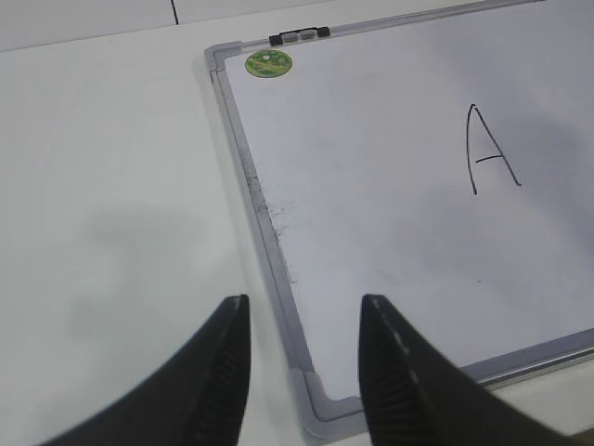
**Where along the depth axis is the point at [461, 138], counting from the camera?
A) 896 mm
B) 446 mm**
B)

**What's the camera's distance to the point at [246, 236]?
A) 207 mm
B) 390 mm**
B)

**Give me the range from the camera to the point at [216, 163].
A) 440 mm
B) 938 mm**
A)

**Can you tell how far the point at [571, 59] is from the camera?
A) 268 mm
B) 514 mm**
B)

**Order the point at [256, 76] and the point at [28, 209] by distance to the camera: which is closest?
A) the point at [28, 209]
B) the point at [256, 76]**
A)

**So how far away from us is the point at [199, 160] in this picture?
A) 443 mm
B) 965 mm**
A)

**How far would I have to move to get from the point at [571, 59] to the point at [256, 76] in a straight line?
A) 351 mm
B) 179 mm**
A)

